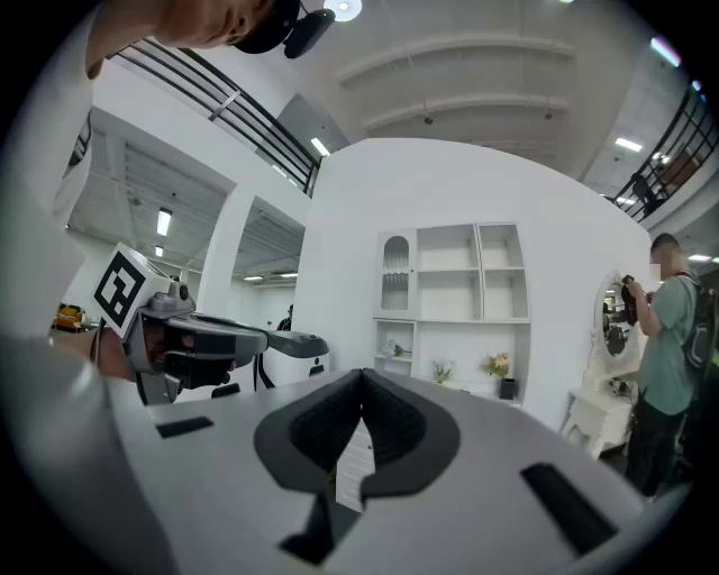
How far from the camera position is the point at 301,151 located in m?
2.171

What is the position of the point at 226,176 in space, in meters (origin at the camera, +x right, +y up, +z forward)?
(-1.321, 1.069, 1.213)

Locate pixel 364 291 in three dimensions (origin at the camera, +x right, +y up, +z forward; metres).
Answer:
(0.019, -0.042, 1.532)

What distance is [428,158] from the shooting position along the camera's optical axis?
4.939 ft

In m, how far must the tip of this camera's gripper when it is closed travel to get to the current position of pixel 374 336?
1.070

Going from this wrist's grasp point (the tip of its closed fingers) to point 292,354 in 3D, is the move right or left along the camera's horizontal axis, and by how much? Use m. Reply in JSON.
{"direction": "left", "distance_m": 0.464}

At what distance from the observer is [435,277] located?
3.918 feet

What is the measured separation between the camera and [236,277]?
579.6 centimetres

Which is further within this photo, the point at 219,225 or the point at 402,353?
the point at 219,225

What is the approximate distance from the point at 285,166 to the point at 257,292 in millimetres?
5648

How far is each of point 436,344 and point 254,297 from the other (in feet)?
23.854

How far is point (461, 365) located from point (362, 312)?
0.900 metres

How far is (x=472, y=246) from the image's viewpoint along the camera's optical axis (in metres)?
1.087

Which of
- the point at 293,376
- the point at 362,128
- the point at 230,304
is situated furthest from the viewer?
the point at 230,304

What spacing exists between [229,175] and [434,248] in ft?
6.725

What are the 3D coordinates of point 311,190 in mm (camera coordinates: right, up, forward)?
(-802, 1528, 2419)

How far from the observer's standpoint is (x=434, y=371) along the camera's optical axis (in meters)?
1.129

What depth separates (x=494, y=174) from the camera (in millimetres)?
1164

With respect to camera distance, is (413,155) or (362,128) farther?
(362,128)

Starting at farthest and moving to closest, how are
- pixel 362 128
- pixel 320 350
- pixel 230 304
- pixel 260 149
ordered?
pixel 230 304
pixel 362 128
pixel 260 149
pixel 320 350

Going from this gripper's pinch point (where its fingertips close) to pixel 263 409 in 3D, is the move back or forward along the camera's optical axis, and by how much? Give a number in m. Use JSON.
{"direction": "back", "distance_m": 0.056}

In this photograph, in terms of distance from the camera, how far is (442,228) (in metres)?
1.102

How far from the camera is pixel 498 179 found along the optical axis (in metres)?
1.144

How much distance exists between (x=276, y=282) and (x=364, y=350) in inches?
200.76

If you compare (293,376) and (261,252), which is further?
(261,252)

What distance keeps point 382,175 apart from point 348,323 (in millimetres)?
1657

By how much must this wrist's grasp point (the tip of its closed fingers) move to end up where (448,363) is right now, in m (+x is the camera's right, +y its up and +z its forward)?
(0.504, -0.388, 0.763)
